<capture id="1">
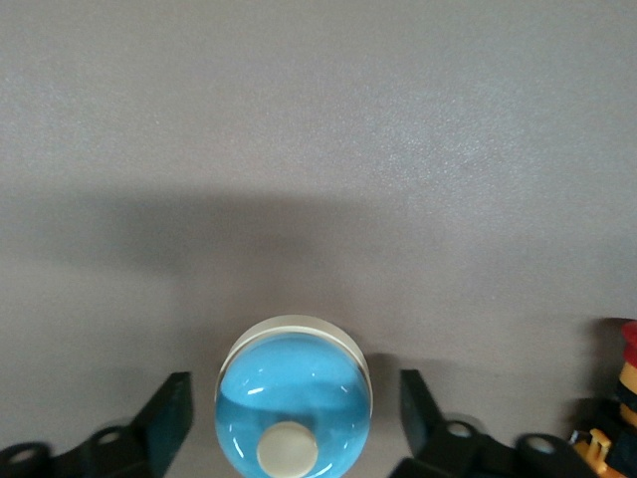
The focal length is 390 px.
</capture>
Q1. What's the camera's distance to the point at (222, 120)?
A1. Approx. 146 mm.

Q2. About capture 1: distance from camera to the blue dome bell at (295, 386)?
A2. Approx. 126 mm.

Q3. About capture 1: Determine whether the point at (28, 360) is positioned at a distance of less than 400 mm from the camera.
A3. Yes.

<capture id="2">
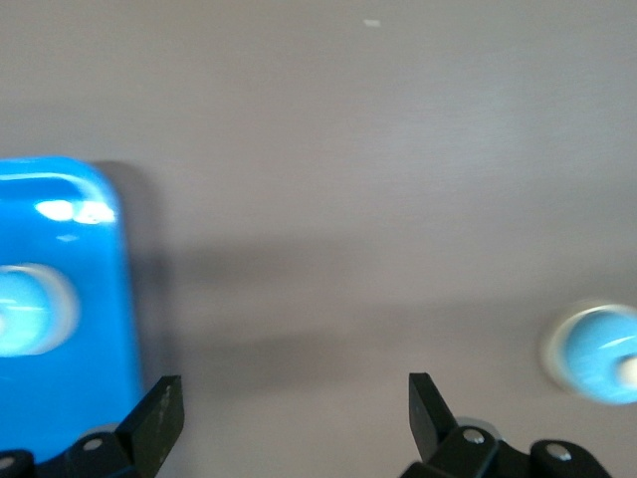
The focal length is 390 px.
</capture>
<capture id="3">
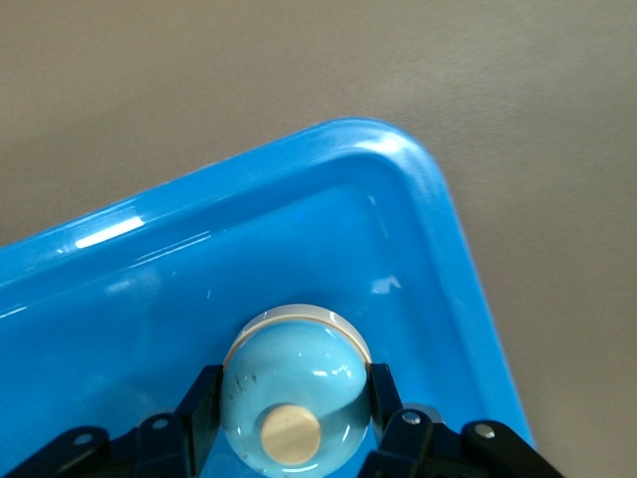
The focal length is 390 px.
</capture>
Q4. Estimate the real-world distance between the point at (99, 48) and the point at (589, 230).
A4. Approx. 240 mm.

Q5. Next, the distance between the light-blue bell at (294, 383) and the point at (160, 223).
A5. Approx. 75 mm.

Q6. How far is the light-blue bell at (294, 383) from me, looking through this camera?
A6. Approx. 128 mm.

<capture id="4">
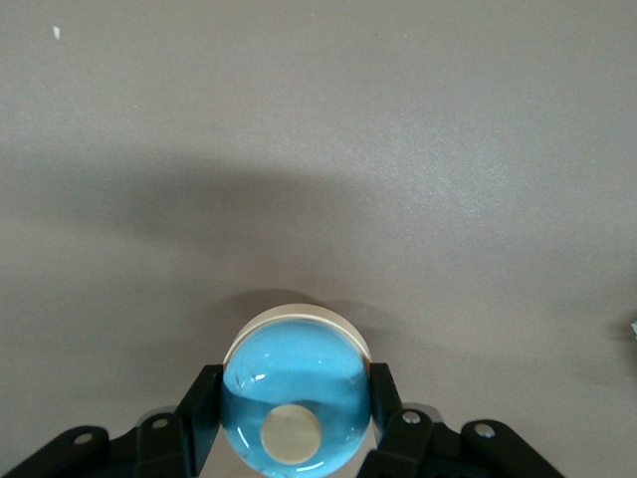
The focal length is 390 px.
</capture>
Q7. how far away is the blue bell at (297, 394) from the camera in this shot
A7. Approx. 126 mm.

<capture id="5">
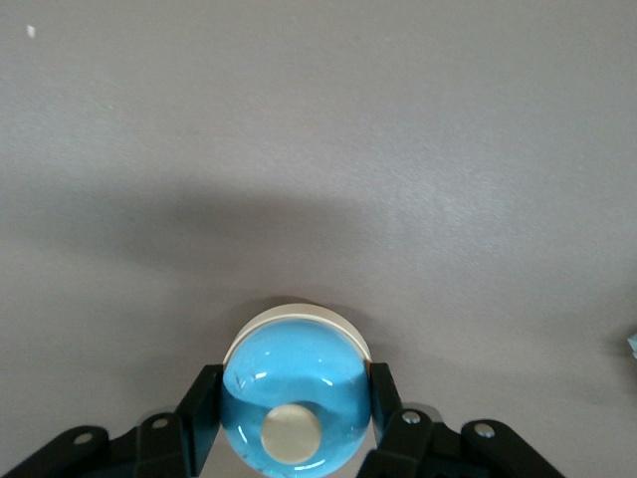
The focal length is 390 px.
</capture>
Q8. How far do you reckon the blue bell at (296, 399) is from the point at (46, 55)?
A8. Approx. 177 mm.

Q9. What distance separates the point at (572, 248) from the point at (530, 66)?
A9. Approx. 83 mm.

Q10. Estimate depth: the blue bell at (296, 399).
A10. Approx. 124 mm.

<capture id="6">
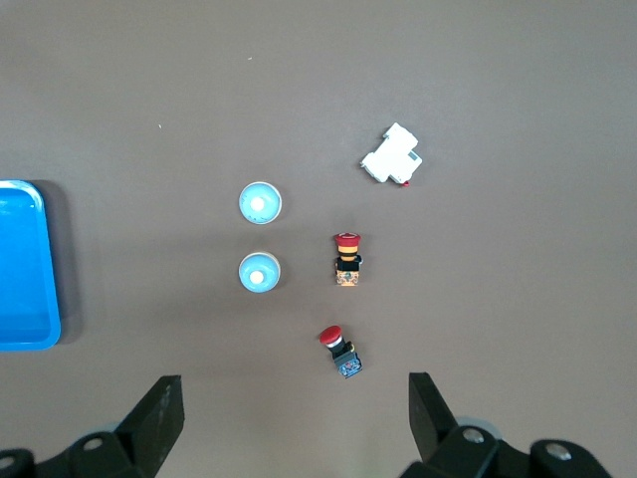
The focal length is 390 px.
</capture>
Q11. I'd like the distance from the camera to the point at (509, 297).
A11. Approx. 612 mm.

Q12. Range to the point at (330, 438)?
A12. Approx. 653 mm.

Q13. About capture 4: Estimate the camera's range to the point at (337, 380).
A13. Approx. 130 mm.

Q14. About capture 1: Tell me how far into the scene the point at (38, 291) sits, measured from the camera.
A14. Approx. 156 mm.

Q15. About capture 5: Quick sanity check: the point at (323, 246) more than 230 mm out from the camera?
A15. No.

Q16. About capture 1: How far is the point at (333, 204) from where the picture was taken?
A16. Approx. 149 mm.

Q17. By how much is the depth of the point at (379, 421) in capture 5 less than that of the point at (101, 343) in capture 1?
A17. 33 mm.

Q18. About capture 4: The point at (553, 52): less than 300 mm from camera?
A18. Yes.

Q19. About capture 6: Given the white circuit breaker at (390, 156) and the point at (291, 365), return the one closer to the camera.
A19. The white circuit breaker at (390, 156).

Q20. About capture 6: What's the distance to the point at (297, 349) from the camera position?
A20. Approx. 628 mm.

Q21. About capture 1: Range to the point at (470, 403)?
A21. Approx. 159 mm.

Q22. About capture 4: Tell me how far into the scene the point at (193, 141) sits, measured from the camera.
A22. Approx. 174 mm.

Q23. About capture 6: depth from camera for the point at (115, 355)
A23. Approx. 630 mm.

